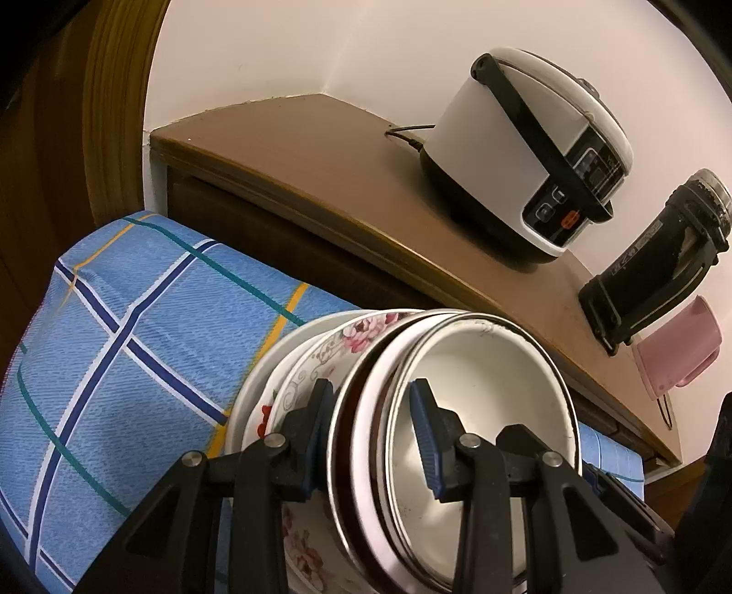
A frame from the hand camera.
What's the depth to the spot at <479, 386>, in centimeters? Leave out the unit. 12.8
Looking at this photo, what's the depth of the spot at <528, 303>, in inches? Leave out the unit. 9.3
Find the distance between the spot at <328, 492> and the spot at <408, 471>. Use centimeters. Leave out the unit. 6.0
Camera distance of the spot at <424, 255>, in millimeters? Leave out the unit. 198
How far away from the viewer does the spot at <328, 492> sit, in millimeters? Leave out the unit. 60
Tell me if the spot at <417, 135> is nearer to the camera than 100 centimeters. yes
